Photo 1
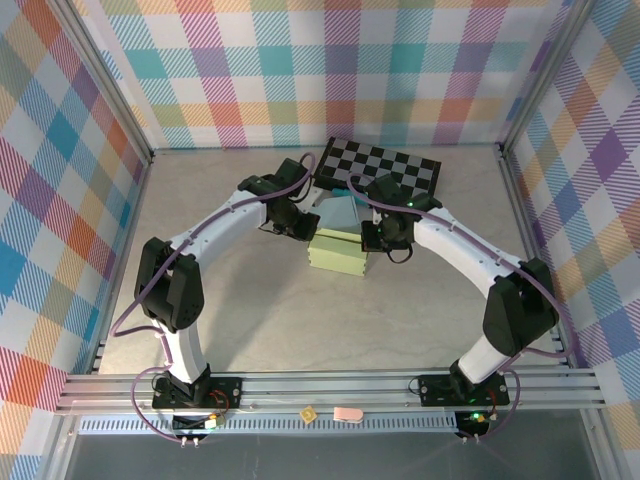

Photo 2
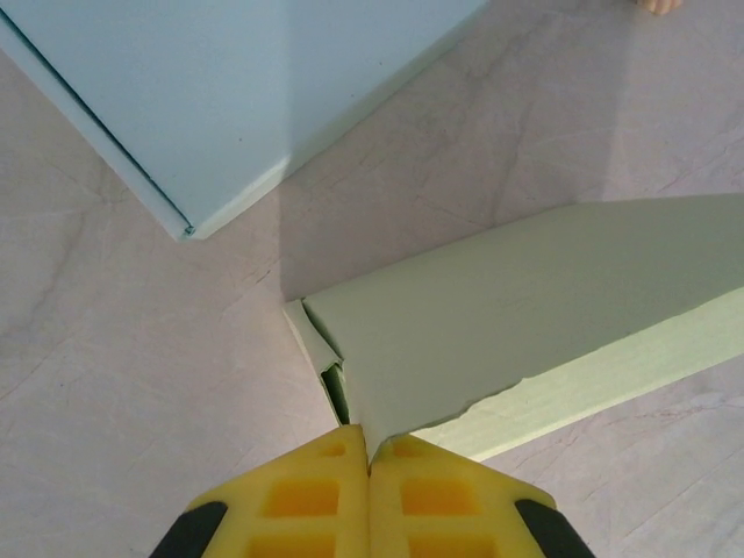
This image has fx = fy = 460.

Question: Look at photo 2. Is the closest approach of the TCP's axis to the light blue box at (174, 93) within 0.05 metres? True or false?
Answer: false

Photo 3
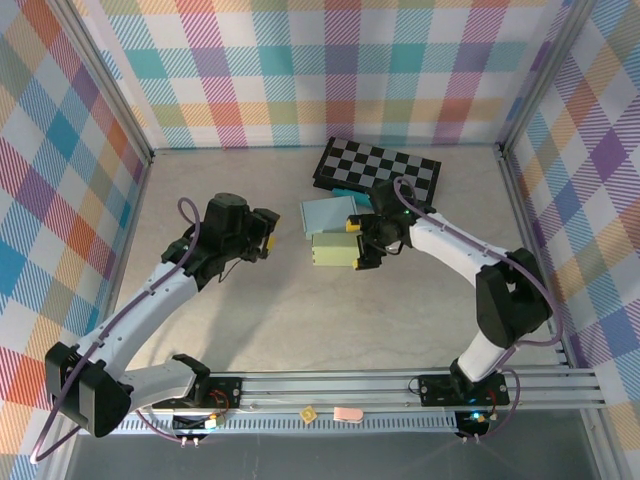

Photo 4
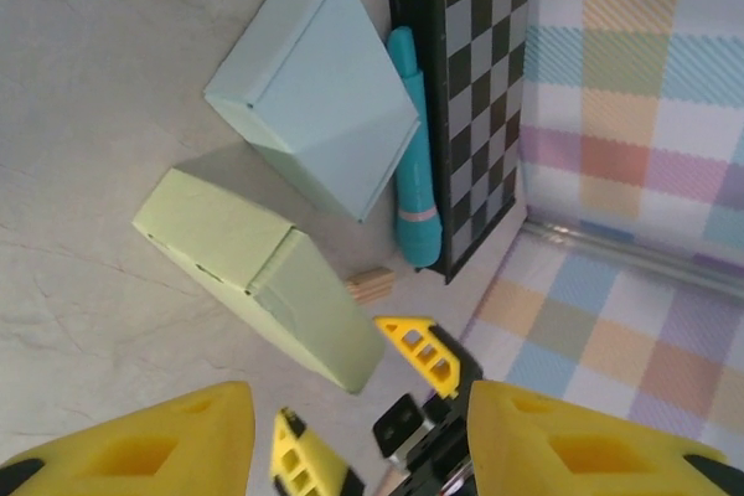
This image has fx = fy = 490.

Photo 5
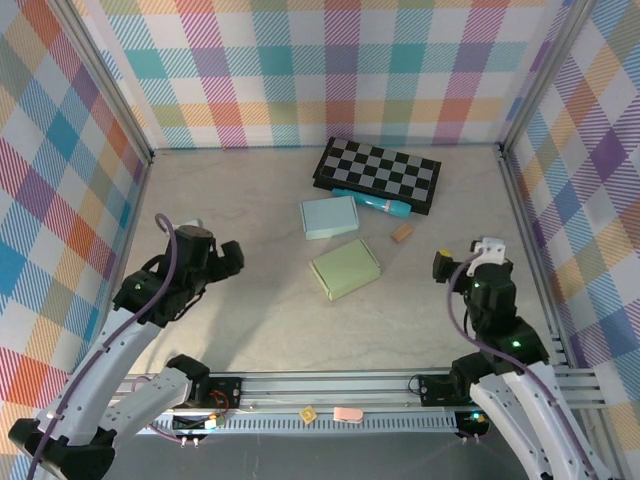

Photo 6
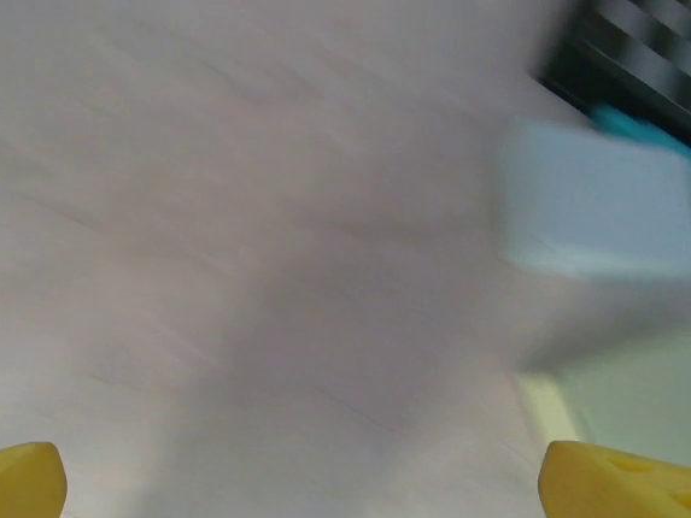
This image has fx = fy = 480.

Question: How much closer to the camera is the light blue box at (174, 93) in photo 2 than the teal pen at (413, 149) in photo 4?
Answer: 0.280 metres

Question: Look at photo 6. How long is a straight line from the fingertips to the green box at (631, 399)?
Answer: ~0.373 metres

